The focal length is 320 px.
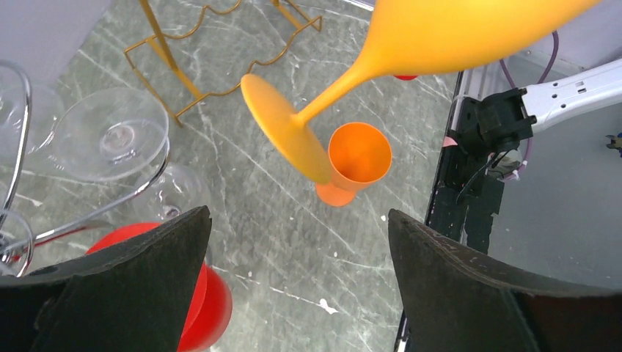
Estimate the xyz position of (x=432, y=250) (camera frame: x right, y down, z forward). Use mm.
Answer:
(36, 22, 94)

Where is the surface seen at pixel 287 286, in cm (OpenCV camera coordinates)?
(-3.7, 17.4, 50.8)

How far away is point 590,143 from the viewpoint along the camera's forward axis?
646mm

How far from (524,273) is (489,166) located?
59.4cm

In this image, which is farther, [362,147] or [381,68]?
[362,147]

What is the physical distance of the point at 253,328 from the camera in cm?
48.5

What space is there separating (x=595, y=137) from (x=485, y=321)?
2.679 ft

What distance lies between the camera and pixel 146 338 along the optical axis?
9.2 cm

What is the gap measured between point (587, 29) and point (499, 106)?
0.352 meters

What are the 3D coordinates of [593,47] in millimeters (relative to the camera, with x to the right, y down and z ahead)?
(590, -272, 652)

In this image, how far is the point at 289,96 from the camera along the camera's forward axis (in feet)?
1.978

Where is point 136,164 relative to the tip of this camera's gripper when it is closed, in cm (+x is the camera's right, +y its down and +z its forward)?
(-10.3, -2.6, 4.8)

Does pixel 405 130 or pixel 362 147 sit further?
pixel 405 130

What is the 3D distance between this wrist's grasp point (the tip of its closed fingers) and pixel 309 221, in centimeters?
39.6

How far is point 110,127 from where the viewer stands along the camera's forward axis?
20.4cm

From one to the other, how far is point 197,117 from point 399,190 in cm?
38.8

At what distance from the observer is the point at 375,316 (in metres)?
0.510

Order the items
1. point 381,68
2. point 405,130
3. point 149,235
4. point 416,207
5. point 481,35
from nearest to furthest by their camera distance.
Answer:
point 149,235, point 481,35, point 381,68, point 416,207, point 405,130

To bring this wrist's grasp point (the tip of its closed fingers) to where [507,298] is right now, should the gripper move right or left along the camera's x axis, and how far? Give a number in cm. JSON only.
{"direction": "right", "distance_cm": 4.3}

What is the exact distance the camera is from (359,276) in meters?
0.525

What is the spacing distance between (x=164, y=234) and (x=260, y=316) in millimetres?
434

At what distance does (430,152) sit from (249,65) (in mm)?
384

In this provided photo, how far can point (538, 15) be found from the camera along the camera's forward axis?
0.422 ft

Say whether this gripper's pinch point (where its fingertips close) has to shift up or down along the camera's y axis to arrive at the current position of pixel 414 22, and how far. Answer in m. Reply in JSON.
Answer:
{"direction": "up", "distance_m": 0.089}

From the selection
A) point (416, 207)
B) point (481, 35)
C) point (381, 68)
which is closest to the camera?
point (481, 35)

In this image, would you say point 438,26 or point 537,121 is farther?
point 537,121

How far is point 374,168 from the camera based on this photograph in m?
0.444
